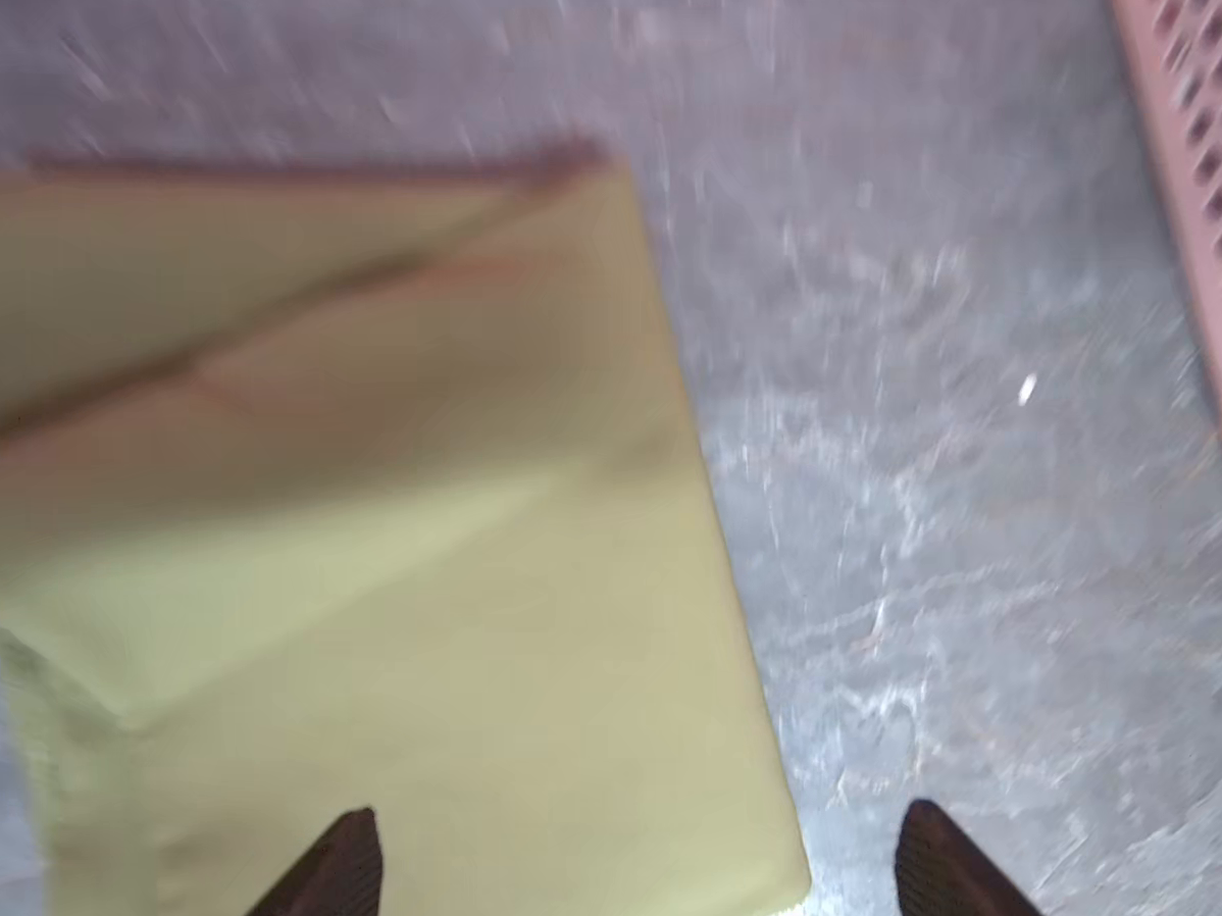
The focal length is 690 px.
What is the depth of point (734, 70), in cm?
25.8
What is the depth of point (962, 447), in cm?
26.8
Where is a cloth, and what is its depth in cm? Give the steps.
Pixel: (329, 535)
Endpoints: (2, 668), (707, 486)
Span in pixels = sqrt((707 - 2)^2 + (668 - 486)^2) = 728 px
Actual span: about 19.8 cm
Depth = focal length * actual span / span in pixels = 690 * 19.8 / 728 = 18.8 cm
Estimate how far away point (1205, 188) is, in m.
0.281
